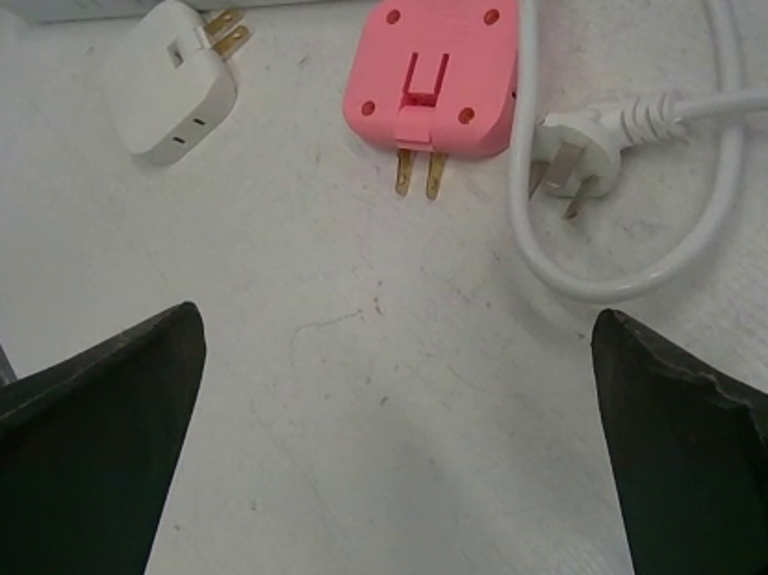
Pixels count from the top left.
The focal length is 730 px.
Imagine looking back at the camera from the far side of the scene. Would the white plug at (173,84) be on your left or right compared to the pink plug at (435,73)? right
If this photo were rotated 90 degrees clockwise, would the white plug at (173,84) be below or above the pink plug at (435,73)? above
